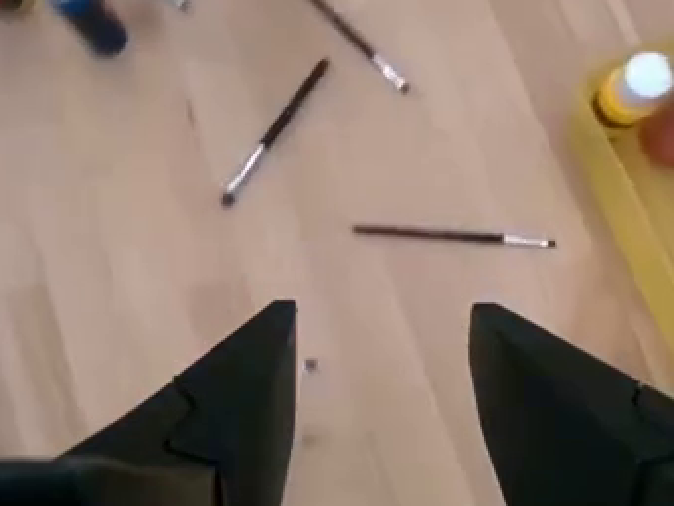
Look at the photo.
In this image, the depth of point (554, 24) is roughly 18.5 in.
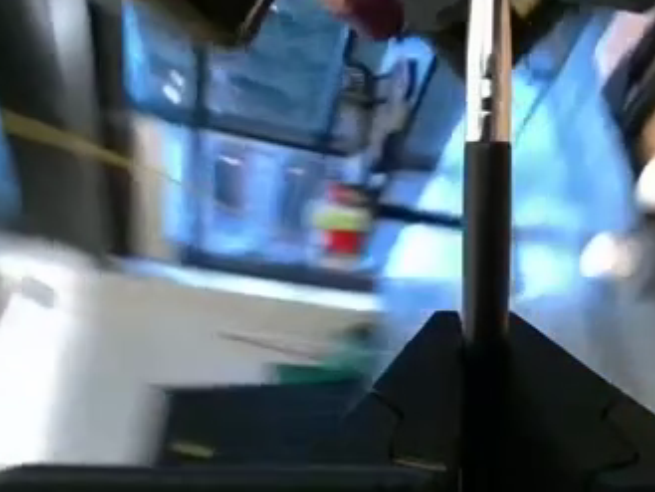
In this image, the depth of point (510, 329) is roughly 3.7 in.
